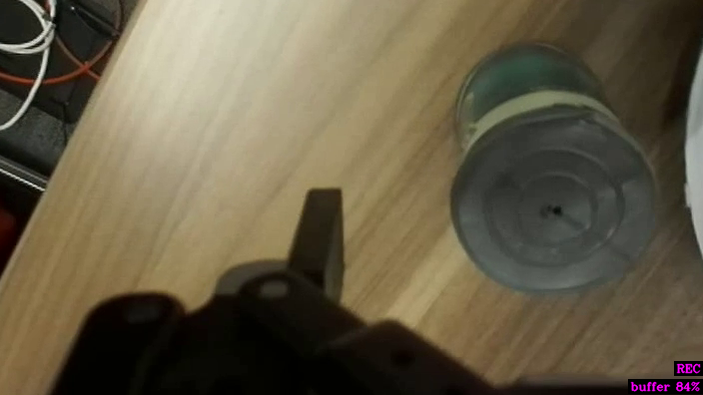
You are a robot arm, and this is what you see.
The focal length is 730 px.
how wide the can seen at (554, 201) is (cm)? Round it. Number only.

4

